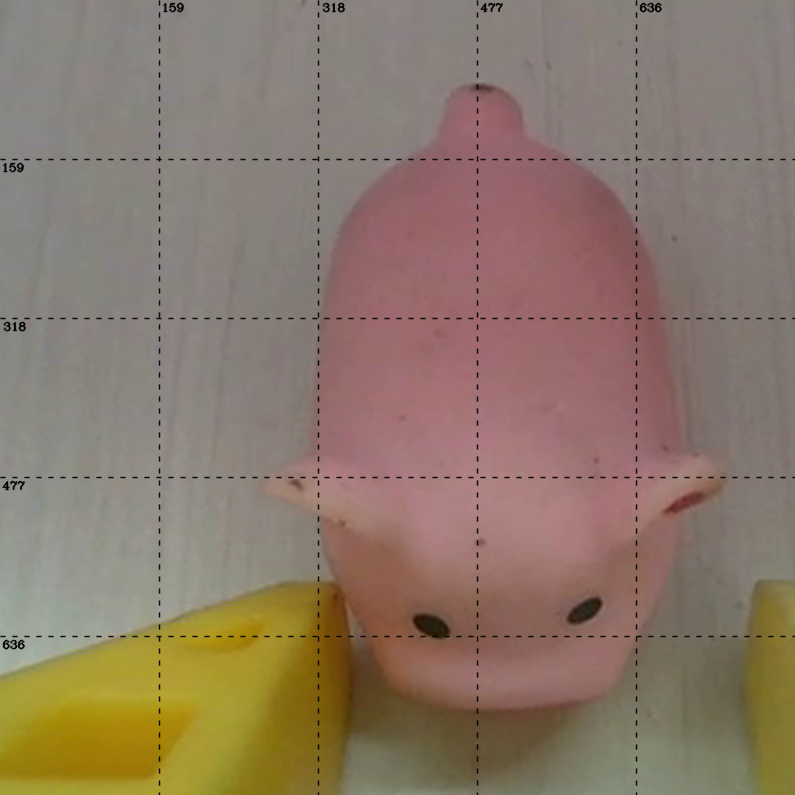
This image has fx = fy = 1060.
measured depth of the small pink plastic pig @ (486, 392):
3.0 inches
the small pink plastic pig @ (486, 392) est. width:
1.3 inches
